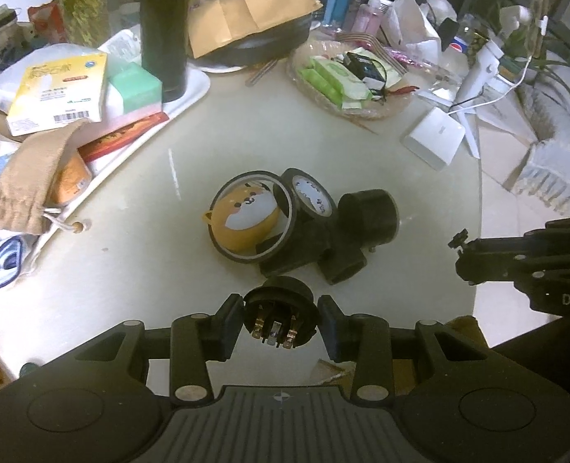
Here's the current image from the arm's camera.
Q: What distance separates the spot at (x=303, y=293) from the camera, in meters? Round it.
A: 0.13 meters
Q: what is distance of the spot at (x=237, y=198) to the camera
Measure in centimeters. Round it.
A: 27 centimeters
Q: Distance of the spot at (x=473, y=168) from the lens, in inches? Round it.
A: 18 inches
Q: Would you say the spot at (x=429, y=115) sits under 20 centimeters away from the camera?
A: no
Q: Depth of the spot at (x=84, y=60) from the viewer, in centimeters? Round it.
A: 26 centimeters
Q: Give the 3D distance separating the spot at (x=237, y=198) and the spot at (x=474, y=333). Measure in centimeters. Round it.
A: 24 centimeters
